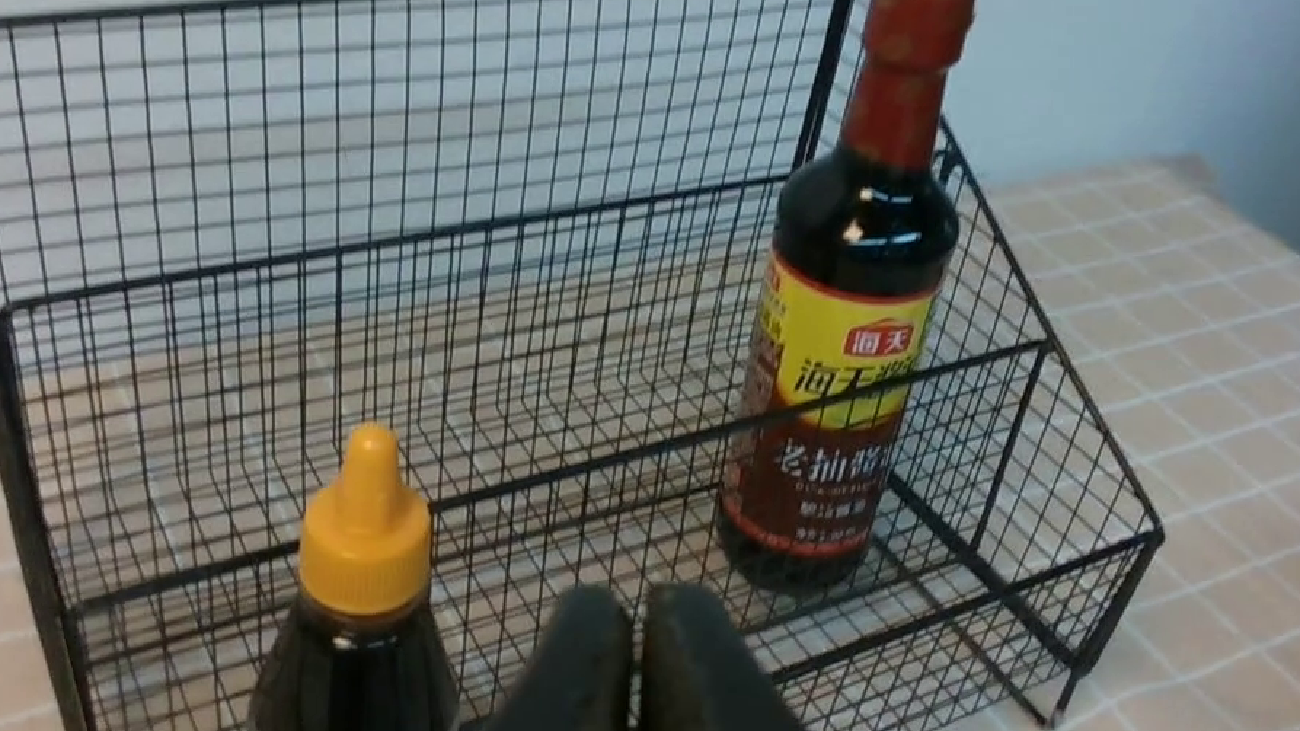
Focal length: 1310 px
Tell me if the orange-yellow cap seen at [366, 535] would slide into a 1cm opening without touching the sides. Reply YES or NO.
NO
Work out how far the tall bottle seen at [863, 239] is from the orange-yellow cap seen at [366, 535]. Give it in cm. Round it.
20cm
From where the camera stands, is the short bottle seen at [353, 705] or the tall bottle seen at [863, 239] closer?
the short bottle
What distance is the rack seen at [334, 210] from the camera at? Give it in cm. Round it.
64cm
